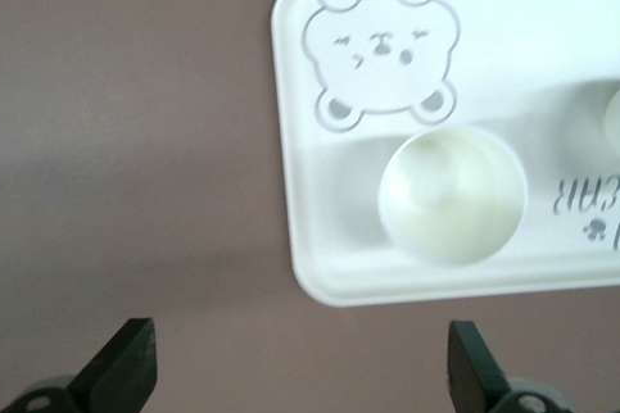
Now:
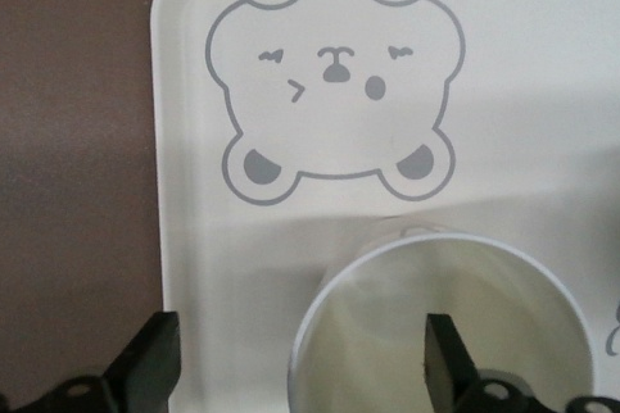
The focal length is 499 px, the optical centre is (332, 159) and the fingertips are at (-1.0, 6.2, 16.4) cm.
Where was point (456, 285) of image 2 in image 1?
[459, 172]
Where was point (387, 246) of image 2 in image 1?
[420, 140]
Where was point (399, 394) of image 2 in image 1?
[431, 232]
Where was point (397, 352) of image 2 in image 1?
[426, 214]
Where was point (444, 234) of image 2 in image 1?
[451, 131]
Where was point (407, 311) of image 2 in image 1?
[430, 188]
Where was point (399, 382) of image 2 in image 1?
[430, 227]
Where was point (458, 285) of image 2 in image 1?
[461, 172]
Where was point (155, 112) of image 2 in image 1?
[276, 78]
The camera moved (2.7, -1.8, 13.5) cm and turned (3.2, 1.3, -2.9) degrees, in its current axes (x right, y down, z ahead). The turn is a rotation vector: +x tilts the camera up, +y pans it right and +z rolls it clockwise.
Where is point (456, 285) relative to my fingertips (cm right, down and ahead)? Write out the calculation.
Same point in image 1: (459, 172)
Lens distortion: small
With the camera's turn undone = (459, 172) rotated by (-3.2, -1.3, 2.9) degrees = (446, 206)
Disparity in y = 206 - 285 = -79 px
Pixels from centre = 206 - 159 = 47 px
Depth = (focal length * move down - pixels from centre * move ahead) / disparity = (499 * (-1.8) - 47 * 13.5) / (-79) = (-898.2 - 634.5) / (-79) = -1532.7 / (-79) = 19.4 cm
Right of the camera = (x - centre x) * depth / focal length = (456 - 332) * 19.4 / 499 = 4.8 cm
Down from the camera = (y - centre y) * depth / focal length = (285 - 159) * 19.4 / 499 = 4.9 cm
Offset = (right, down, depth) - fingertips = (4.8, 4.9, 19.4) - (-1.0, 6.2, 16.4) = (5.8, -1.3, 3.0) cm
Between the fingers? no
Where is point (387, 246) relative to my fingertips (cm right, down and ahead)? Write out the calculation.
Same point in image 1: (420, 140)
Lens distortion: small
With the camera's turn undone = (420, 140) rotated by (-3.2, -1.3, 2.9) degrees = (408, 172)
Disparity in y = 172 - 246 = -74 px
Pixels from centre = 172 - 159 = 13 px
Depth = (focal length * move down - pixels from centre * move ahead) / disparity = (499 * (-1.8) - 13 * 13.5) / (-74) = (-898.2 - 175.5) / (-74) = -1073.7 / (-74) = 14.5 cm
Right of the camera = (x - centre x) * depth / focal length = (387 - 332) * 14.5 / 499 = 1.6 cm
Down from the camera = (y - centre y) * depth / focal length = (246 - 159) * 14.5 / 499 = 2.5 cm
Offset = (right, down, depth) - fingertips = (1.6, 2.5, 14.5) - (-1.0, 6.2, 16.4) = (2.6, -3.7, -1.9) cm
Between the fingers? no
